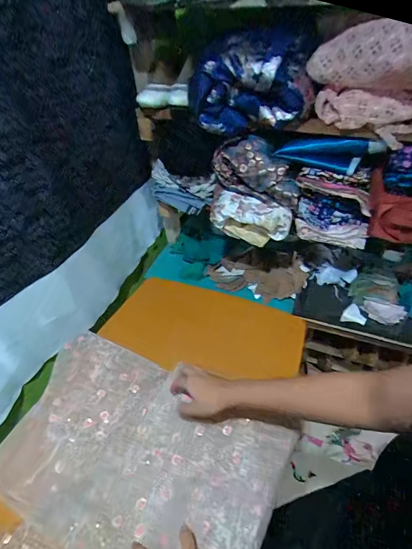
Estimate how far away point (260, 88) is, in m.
0.57
